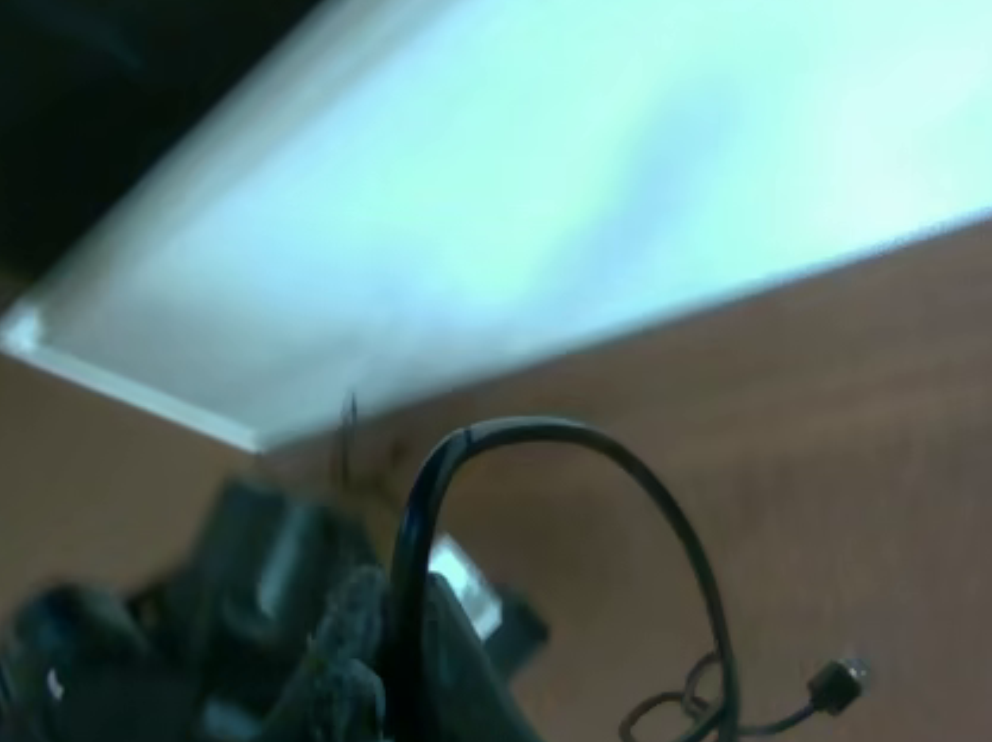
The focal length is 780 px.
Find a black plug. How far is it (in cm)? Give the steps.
Position in the image: (838, 681)
Opposite edges: (815, 708), (860, 662)
Size in pixels = √((860 − 815)² + (708 − 662)²) = 64 px
Actual size ≈ 3.9 cm
Distance from the camera = focal length × actual size ÷ size in pixels = 780 × 3.9 ÷ 64 = 47.5 cm
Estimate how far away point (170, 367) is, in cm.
99.3
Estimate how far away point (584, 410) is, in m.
0.717
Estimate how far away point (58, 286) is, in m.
0.869
